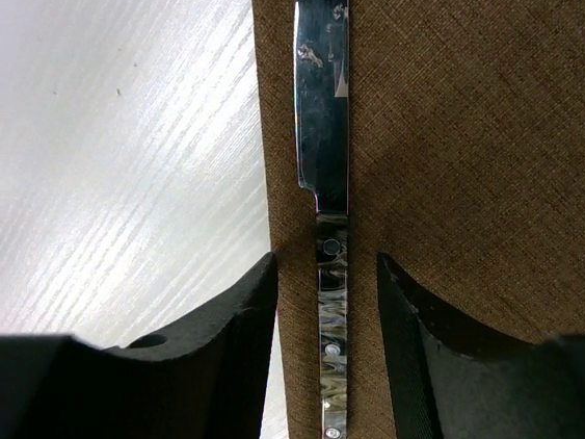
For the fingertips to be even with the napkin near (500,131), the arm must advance 0.021m.
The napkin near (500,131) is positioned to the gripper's right.
